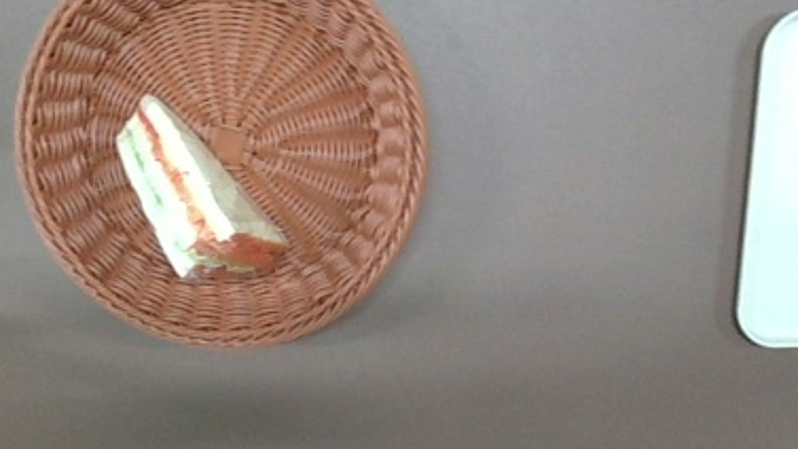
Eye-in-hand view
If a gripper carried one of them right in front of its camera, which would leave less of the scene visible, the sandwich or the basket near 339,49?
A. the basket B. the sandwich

A

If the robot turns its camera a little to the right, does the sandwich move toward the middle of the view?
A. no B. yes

A

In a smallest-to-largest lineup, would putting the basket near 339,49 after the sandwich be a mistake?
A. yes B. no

B

